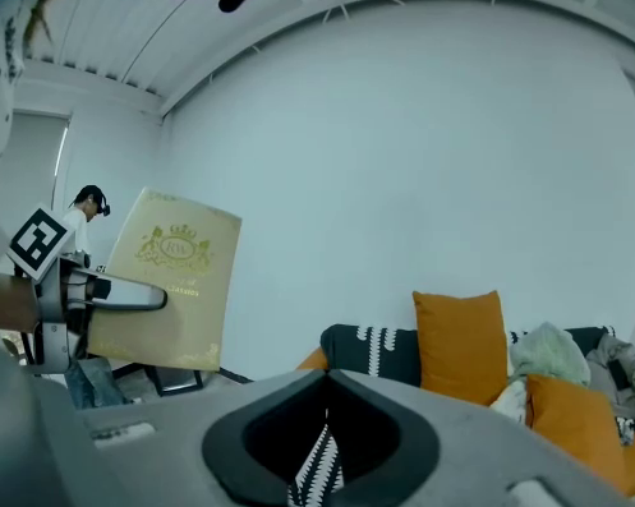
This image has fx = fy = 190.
<question>Range to the point at (x=267, y=134)? Measure in millimeters.</question>
<answer>1093 millimetres</answer>
<question>Tell me the distance from the viewpoint to the book located at (x=168, y=277). Measure in millimeters.</question>
<answer>213 millimetres</answer>
<question>Tell me the distance from the camera to the point at (x=194, y=164). Measure in millimeters.</question>
<answer>1412 millimetres</answer>
